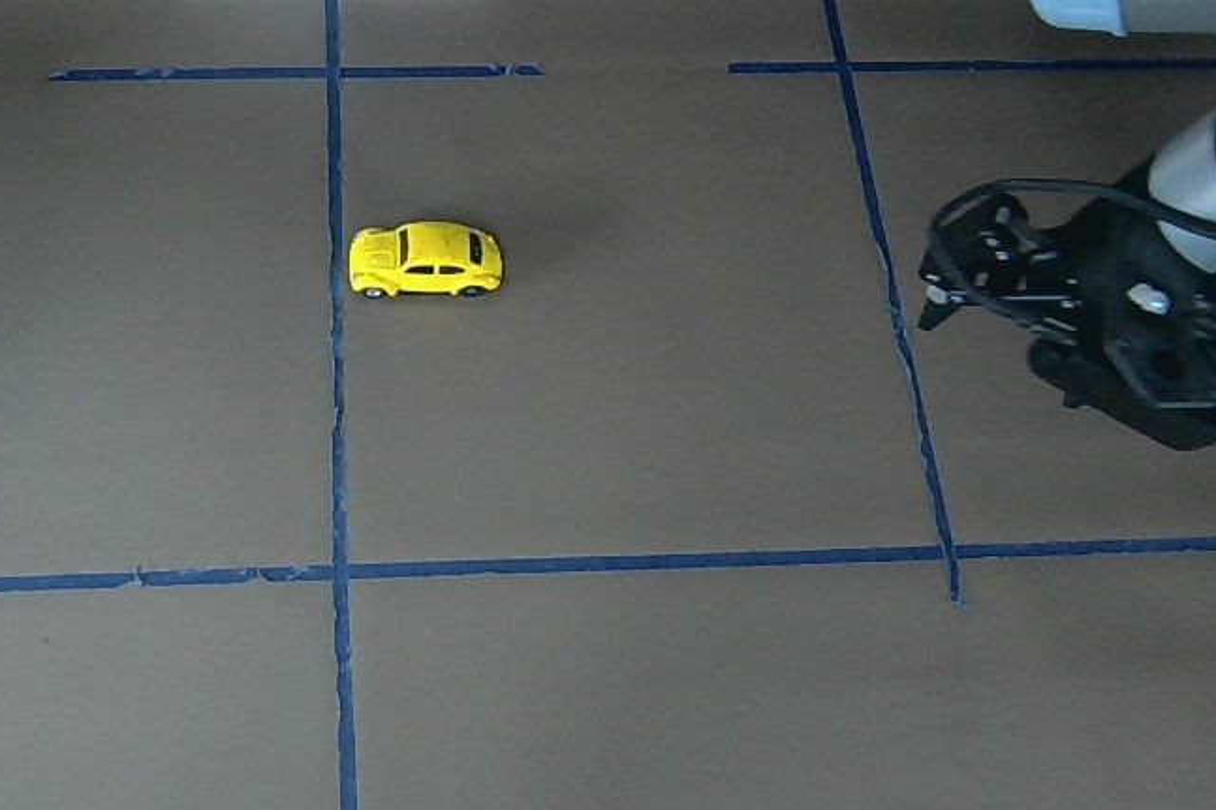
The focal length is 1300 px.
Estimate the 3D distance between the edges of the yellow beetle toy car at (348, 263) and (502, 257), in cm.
10.8
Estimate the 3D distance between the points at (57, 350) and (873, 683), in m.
0.58
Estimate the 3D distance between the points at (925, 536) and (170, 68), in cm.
64.4
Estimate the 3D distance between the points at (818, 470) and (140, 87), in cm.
56.8
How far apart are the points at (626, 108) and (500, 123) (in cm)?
10.0
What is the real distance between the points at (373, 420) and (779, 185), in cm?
35.9
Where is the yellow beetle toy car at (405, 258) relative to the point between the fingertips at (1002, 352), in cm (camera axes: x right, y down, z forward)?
-33.9, -7.3, 16.8
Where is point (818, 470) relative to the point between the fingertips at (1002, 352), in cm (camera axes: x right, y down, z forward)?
-5.8, 7.3, 15.0
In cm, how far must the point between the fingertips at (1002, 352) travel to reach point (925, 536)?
17.7
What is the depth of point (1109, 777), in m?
0.80
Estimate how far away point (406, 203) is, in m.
0.95
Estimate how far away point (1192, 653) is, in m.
0.84
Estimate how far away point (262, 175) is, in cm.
95.9
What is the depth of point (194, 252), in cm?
92.0
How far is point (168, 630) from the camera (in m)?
0.81
